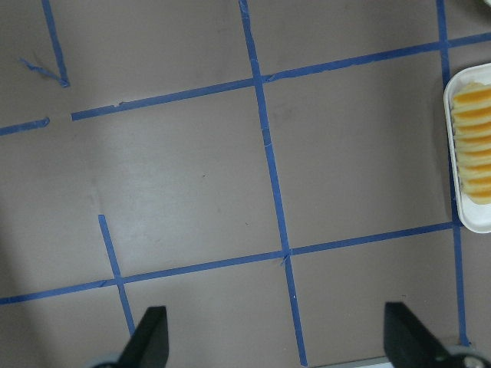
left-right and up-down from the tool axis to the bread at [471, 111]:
right by 256 millimetres, up by 114 millimetres
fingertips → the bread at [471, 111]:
397 millimetres
